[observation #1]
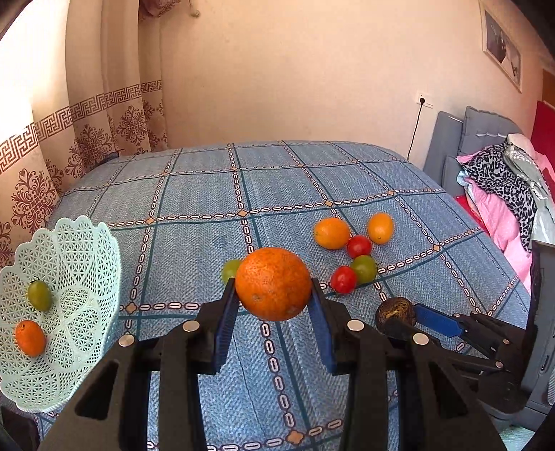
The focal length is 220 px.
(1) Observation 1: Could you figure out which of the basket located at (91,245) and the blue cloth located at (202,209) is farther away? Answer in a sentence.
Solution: The blue cloth is the more distant one.
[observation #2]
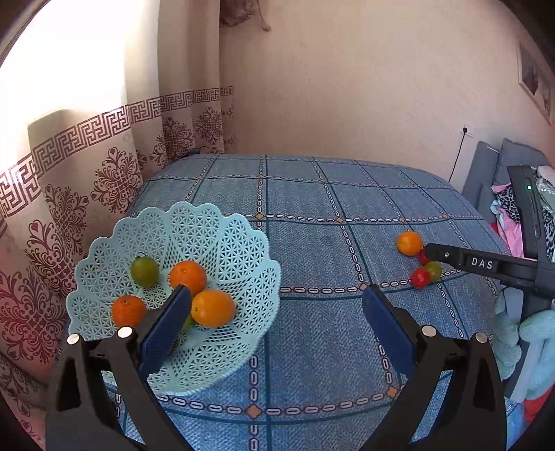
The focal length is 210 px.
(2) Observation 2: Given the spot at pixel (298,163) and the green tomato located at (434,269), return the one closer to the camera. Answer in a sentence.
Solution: It's the green tomato located at (434,269).
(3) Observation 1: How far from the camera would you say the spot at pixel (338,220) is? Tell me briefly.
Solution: About 9.9 in from the camera.
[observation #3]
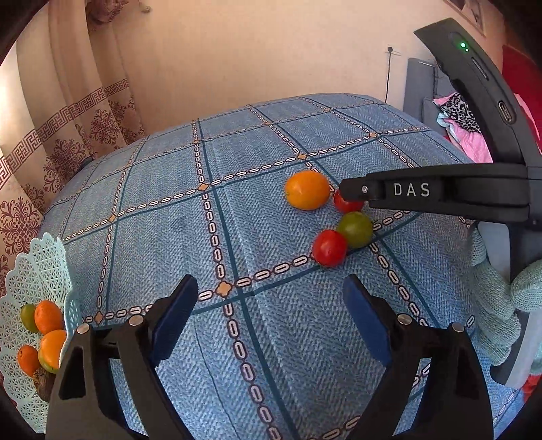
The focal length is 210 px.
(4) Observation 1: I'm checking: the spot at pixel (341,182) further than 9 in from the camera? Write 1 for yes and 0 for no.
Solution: 1
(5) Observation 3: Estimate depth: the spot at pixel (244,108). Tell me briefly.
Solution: Approximately 16.7 in.
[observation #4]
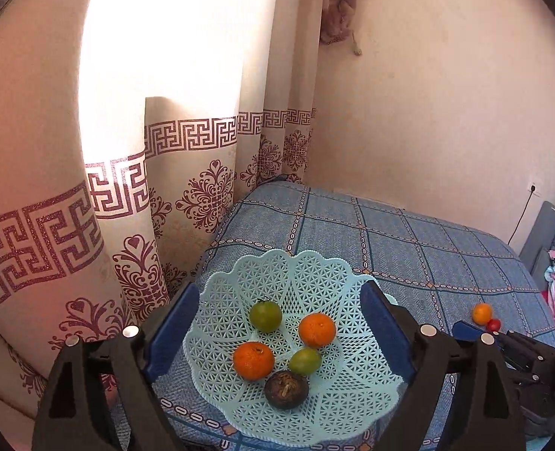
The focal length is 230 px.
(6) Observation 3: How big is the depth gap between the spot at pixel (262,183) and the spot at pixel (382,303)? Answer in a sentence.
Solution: That's about 5.9 in.
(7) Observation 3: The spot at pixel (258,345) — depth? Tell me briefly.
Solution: Close to 4.7 in.
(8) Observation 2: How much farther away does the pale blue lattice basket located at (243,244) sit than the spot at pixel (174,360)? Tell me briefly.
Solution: 3.3 in.
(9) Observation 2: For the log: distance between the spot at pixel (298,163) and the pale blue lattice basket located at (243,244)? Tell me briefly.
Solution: Estimated: 13.3 in.
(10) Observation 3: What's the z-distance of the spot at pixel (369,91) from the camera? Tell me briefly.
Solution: 40.1 in from the camera.
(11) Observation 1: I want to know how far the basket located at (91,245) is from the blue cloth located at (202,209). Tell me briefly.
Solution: Roughly 6.2 in.
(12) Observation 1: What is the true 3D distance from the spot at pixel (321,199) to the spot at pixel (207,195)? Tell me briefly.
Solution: Close to 6.7 in.
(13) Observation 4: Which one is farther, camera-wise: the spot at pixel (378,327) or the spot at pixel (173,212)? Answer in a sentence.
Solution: The spot at pixel (173,212) is farther.
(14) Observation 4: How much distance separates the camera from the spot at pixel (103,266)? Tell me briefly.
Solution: Roughly 4.8 in.
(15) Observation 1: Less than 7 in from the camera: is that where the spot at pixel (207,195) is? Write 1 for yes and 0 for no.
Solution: 0
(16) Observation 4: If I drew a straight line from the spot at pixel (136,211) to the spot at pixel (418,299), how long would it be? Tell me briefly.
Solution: Around 15.2 in, point to point.
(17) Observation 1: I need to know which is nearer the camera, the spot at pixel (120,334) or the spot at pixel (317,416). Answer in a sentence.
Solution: The spot at pixel (317,416) is nearer.
